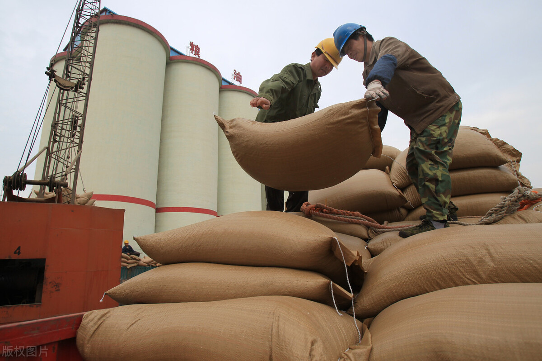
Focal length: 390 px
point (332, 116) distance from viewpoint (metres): 1.86
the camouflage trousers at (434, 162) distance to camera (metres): 2.10
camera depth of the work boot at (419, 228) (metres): 2.08
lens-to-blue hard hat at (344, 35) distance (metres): 2.34
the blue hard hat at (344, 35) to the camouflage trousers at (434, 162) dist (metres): 0.93
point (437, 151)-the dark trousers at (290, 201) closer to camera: point (437, 151)
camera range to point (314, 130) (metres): 1.91
